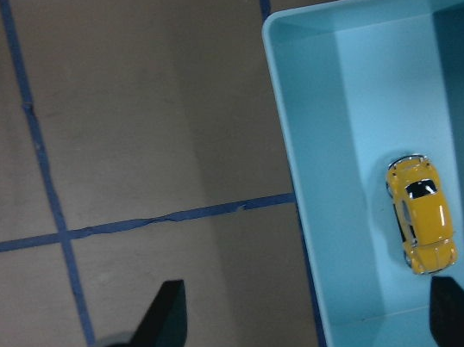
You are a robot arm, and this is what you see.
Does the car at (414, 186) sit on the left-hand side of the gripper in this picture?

no

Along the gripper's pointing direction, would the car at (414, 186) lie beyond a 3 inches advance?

yes

